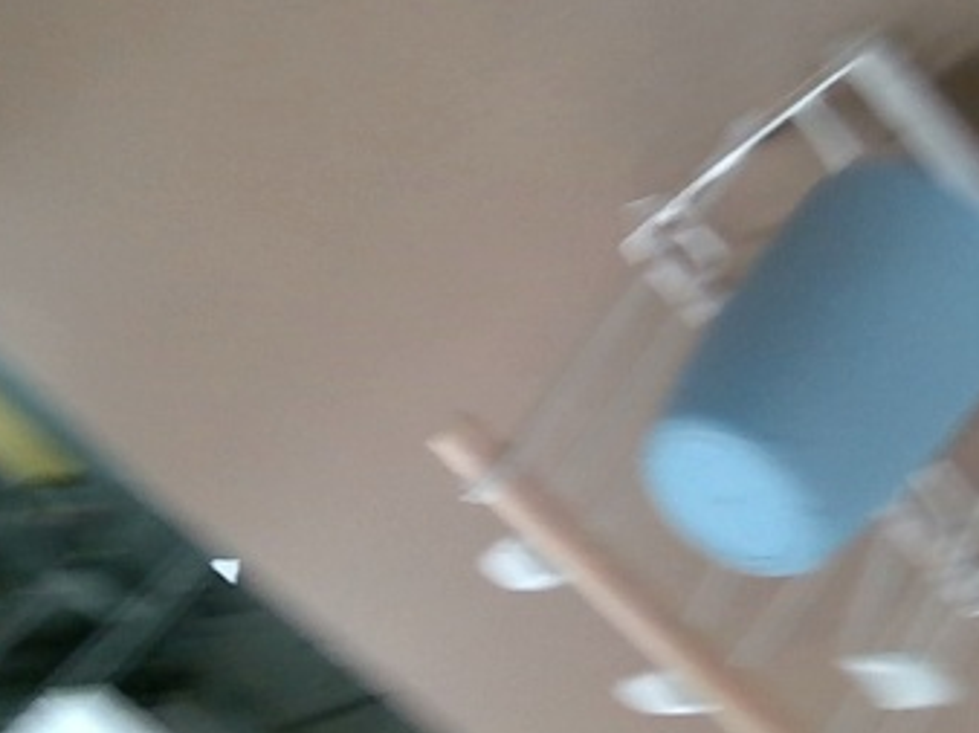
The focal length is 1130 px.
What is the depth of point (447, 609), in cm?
81.0
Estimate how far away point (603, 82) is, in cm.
41.2
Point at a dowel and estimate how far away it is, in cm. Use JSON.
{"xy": [653, 633], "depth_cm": 30.9}
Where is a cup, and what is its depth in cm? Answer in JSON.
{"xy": [841, 363], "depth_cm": 26.5}
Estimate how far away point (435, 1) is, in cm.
42.6
